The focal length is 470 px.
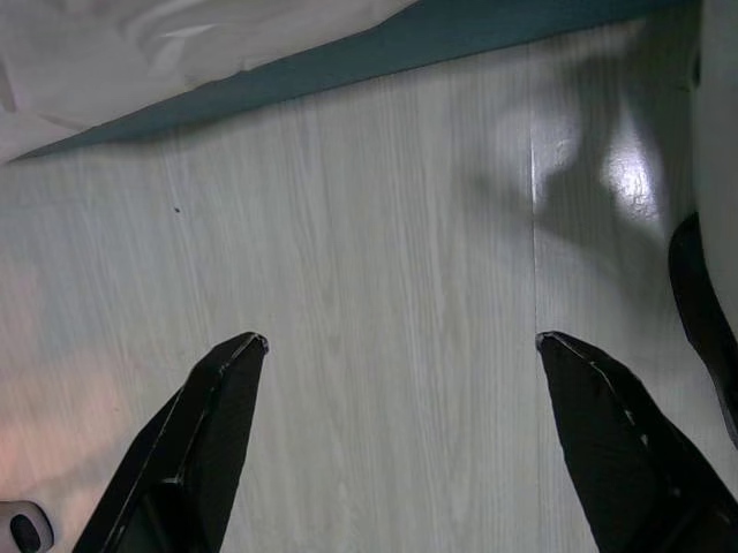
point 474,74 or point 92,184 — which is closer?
point 474,74

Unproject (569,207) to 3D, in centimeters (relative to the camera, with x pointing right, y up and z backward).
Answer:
(16.8, 5.7, -39.9)

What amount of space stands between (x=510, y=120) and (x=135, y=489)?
1.321 feet

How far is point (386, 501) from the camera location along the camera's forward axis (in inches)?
20.65

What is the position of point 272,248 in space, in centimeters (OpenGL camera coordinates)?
(-10.5, 2.9, -49.8)

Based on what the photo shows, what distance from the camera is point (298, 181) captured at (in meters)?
0.473

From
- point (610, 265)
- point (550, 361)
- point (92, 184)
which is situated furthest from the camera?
point (92, 184)

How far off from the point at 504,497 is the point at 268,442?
0.278 metres

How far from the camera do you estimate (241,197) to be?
0.496 m

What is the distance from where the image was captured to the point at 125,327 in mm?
609

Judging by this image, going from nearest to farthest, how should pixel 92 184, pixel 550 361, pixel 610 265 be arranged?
pixel 550 361, pixel 610 265, pixel 92 184

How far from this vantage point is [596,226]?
1.294 ft

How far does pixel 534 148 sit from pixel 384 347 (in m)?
0.238

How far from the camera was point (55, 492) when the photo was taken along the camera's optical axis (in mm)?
750

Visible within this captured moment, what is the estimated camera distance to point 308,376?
523mm

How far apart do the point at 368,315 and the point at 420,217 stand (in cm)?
11.4

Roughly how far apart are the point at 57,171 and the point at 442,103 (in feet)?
1.645

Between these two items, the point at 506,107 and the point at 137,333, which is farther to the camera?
the point at 137,333

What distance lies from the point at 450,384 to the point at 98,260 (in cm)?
47.0

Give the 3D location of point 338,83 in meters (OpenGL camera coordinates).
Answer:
(-0.030, 0.168, -0.411)

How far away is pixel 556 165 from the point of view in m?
0.396

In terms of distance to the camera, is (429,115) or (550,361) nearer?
(550,361)

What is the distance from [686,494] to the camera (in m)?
0.065
